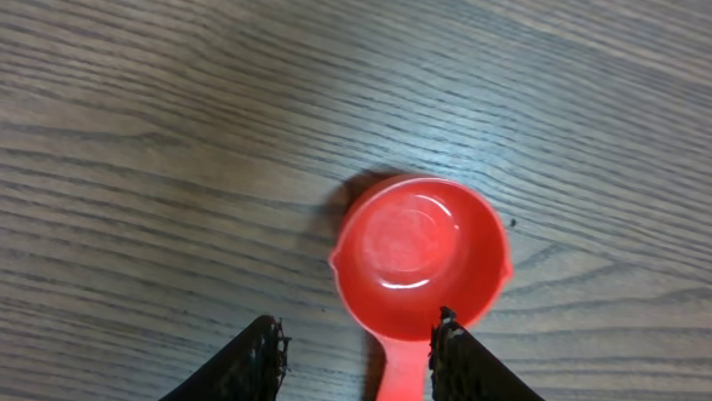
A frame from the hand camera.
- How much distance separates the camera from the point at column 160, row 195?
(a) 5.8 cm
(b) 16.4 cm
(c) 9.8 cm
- (b) 16.4 cm
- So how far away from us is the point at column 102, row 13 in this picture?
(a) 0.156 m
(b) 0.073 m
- (a) 0.156 m
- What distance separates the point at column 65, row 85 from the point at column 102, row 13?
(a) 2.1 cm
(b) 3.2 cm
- (b) 3.2 cm
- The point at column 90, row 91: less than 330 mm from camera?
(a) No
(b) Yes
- (b) Yes
